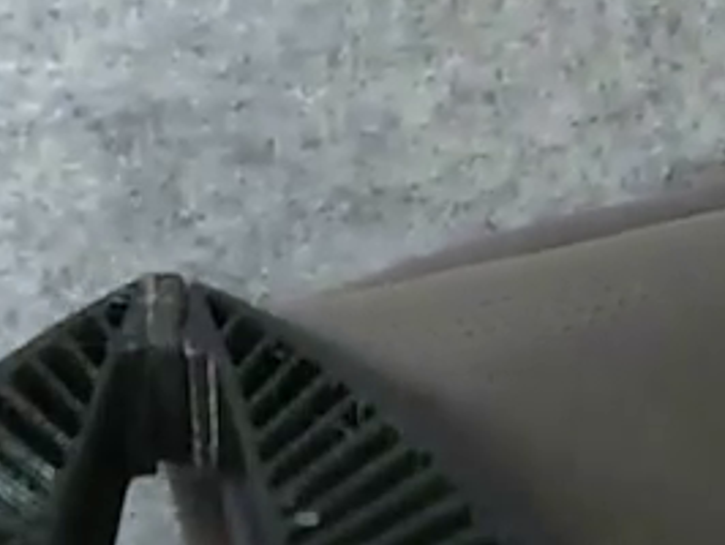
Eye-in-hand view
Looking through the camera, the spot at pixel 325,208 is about 0.136 m away.
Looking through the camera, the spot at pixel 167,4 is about 0.130 m away.
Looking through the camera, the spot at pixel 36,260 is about 0.130 m away.
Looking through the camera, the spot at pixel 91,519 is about 0.104 m away.
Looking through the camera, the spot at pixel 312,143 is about 0.135 m away.
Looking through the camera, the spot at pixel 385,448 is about 0.104 m away.
